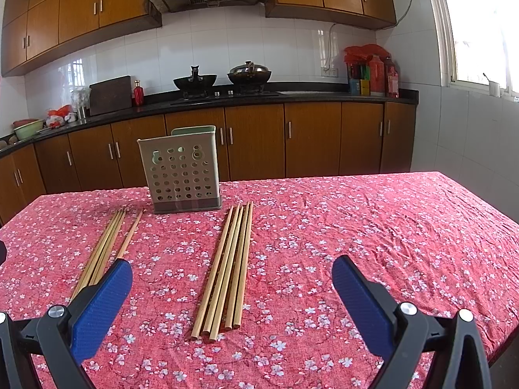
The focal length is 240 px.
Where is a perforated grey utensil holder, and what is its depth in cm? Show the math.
Pixel: (179, 163)
Edges: (145, 172), (217, 167)
Size in pixels = sqrt((217 - 145)^2 + (172 - 167)^2) = 72 px
True size: about 12.7 cm
Distance from the camera = focal length * true size / size in pixels = 240 * 12.7 / 72 = 42.3 cm
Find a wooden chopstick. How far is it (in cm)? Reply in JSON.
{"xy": [199, 317], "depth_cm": 21.9}
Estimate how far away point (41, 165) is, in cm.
147.2
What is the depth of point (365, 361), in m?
0.151
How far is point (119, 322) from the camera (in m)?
0.213
